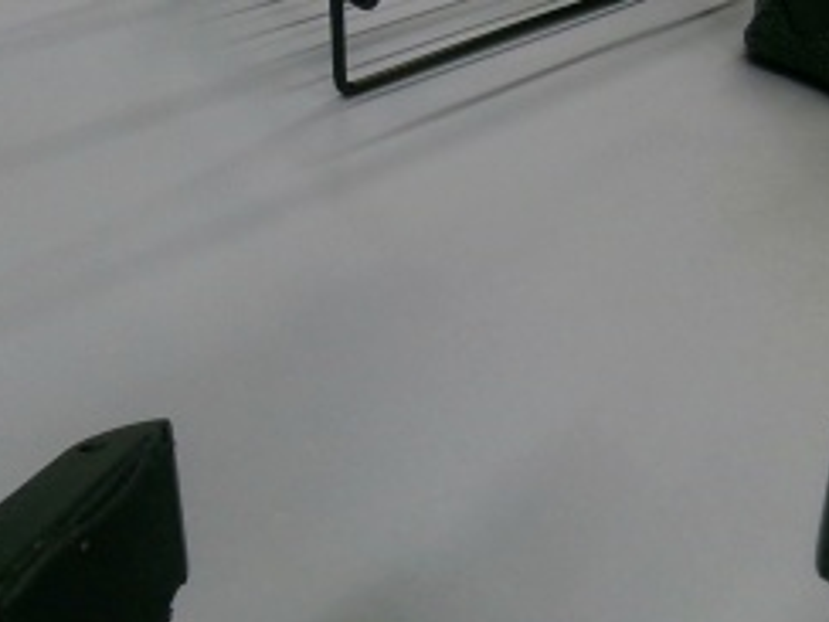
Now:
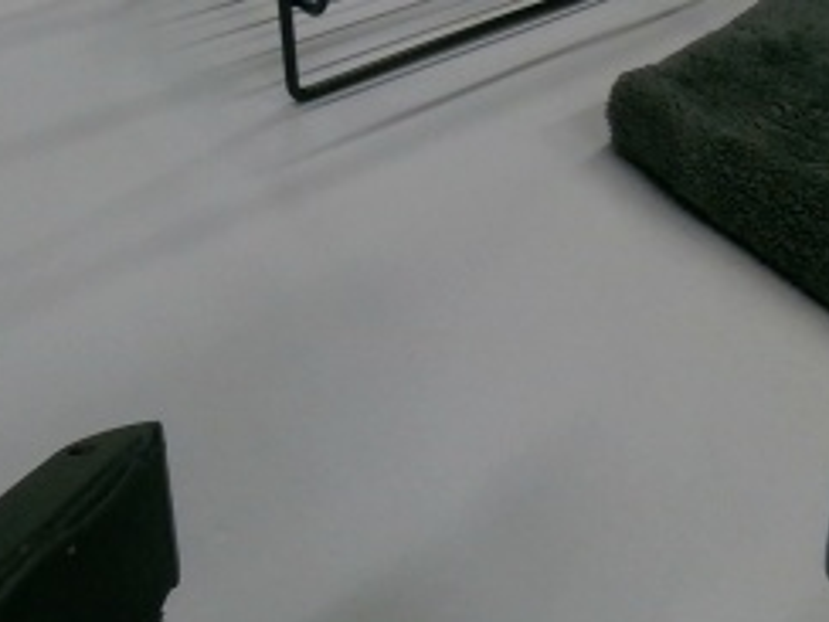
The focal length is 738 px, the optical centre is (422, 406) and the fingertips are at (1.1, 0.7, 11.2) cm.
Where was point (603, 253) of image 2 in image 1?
[650, 246]
